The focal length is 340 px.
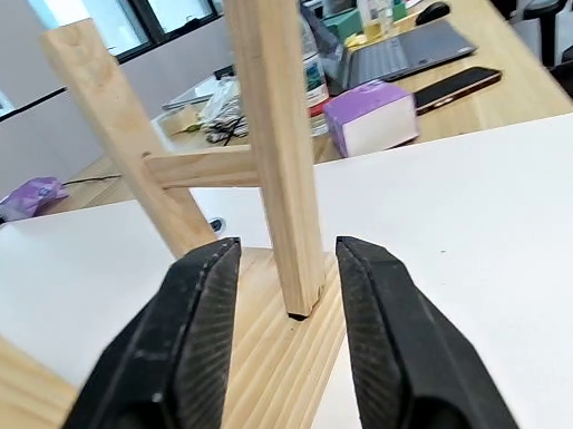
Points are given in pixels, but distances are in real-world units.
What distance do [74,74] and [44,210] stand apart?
0.83 m

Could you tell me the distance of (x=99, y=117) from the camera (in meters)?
0.25

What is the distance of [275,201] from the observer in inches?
7.73

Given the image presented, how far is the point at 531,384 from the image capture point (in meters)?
0.18

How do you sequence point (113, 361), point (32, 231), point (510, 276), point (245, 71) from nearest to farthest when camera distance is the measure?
point (113, 361) → point (245, 71) → point (510, 276) → point (32, 231)

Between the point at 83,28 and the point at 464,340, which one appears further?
the point at 83,28

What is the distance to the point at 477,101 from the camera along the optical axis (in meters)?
0.49

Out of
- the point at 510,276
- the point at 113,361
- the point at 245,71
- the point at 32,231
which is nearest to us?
the point at 113,361

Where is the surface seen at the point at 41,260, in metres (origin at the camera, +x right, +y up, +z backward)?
(-0.422, -0.079, -0.577)

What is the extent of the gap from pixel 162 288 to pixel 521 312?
231 mm

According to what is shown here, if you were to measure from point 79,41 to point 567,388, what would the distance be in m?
0.36

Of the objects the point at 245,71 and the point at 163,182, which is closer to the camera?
the point at 245,71

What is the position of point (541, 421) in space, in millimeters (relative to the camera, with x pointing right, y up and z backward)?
(127, -104, -164)

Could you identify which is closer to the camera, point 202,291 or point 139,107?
point 202,291

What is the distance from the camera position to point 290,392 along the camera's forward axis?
8.41 inches

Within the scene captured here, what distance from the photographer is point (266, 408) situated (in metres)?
0.21

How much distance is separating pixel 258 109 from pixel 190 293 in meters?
0.12

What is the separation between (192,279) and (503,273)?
246 mm

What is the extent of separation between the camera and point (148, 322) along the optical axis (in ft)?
0.20

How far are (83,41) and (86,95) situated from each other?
35mm

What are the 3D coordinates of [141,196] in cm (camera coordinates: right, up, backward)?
(-11.8, 1.4, -27.5)

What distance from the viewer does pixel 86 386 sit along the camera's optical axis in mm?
55

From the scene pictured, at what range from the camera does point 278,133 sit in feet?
0.56
